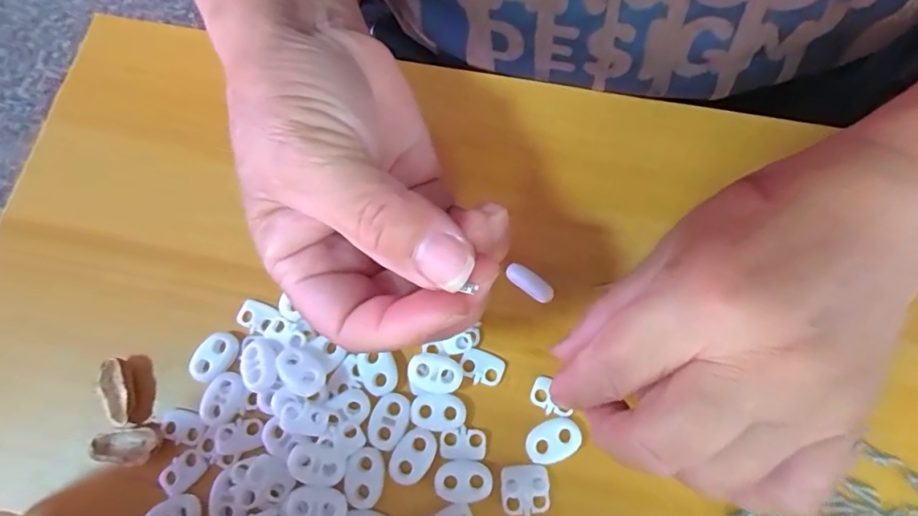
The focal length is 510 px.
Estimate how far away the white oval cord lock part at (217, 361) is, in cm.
21.3
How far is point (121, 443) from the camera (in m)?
0.204
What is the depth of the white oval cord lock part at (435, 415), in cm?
20.5
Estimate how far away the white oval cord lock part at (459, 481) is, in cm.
19.9
